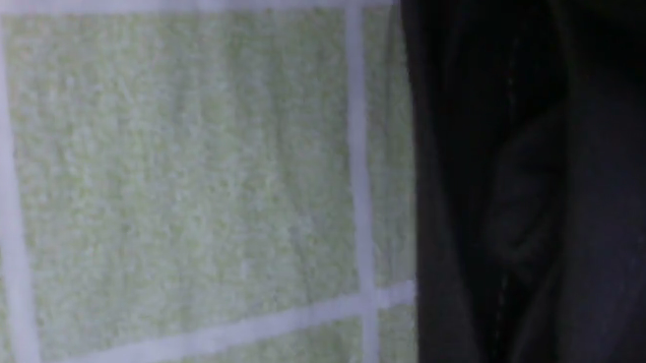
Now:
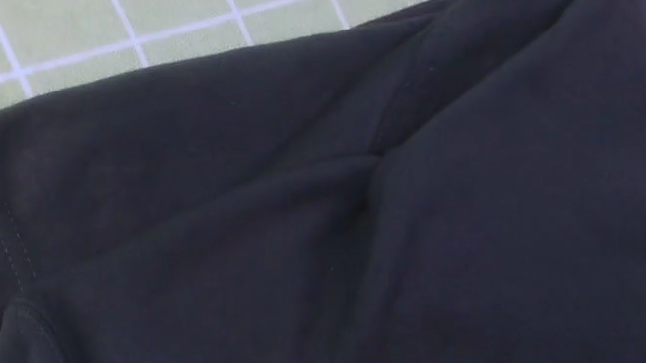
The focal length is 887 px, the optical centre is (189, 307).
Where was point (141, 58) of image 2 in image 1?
out of view
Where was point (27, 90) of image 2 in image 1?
out of view
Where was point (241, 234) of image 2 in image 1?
out of view
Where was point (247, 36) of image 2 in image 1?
out of view
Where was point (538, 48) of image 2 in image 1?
out of view
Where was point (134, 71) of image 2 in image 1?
out of view
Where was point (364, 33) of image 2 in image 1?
out of view
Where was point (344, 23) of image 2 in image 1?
out of view
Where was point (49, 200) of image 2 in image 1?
out of view
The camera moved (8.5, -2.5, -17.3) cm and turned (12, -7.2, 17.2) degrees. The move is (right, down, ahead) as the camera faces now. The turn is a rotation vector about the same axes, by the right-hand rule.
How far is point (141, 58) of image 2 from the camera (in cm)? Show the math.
In image 1: out of view, so can't triangulate
Estimated depth ≈ 32.4 cm
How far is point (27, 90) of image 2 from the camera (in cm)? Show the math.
In image 1: out of view, so can't triangulate
Estimated depth ≈ 30.5 cm
